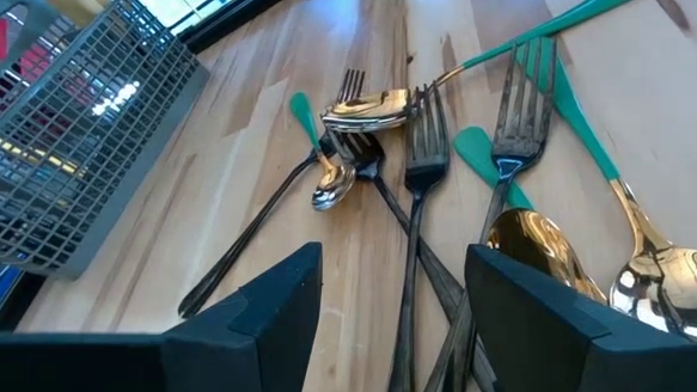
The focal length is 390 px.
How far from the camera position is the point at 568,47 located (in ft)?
0.689

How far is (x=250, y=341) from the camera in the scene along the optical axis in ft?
0.193

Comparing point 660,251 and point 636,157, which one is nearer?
point 660,251

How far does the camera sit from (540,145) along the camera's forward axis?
180mm

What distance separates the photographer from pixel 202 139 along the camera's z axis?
414 mm

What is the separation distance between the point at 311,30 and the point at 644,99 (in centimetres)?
34.5

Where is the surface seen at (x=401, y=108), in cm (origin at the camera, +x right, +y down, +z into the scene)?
(3.3, -5.5, 24.2)

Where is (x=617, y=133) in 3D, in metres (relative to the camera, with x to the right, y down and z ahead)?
(0.118, -0.028, 0.166)

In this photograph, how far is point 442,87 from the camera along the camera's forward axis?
0.249 meters

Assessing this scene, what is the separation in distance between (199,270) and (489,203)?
206 millimetres

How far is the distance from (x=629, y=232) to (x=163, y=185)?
0.393 m

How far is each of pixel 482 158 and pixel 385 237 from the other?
6.4cm

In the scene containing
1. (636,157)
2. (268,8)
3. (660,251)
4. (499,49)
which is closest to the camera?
(660,251)

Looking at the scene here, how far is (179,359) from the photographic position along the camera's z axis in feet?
0.131

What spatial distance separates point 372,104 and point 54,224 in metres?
0.322

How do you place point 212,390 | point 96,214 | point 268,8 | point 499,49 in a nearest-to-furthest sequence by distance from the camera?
point 212,390, point 499,49, point 96,214, point 268,8

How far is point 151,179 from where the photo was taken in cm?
42.7

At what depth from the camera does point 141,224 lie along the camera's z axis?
1.236ft

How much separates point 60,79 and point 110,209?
134mm

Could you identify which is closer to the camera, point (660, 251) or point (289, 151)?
point (660, 251)

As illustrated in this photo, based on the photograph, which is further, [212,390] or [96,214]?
[96,214]

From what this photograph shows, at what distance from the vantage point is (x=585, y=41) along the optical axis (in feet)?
0.677

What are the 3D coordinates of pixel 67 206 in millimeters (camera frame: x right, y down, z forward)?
(-269, 10, 373)
